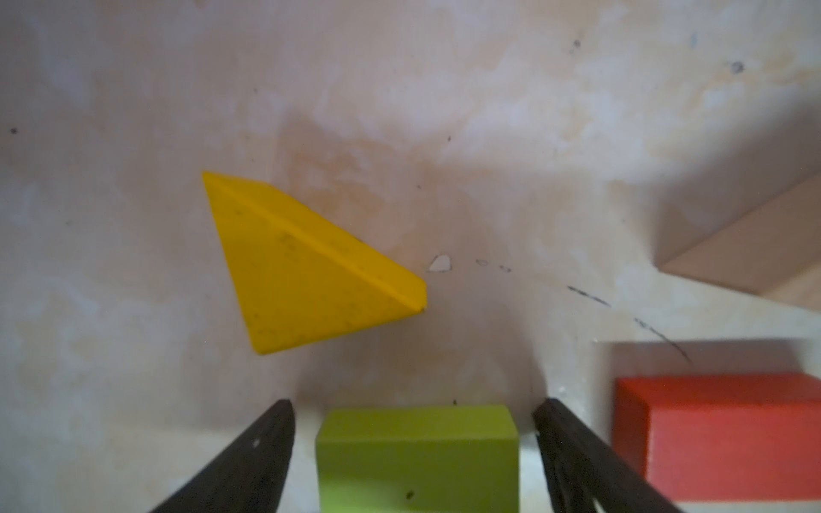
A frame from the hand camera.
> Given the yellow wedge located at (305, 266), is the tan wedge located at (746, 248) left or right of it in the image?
Right.
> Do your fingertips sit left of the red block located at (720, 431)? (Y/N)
Y.
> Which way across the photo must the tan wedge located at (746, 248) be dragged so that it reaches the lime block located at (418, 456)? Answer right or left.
Left.
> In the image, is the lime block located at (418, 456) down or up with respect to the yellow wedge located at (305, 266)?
Down.
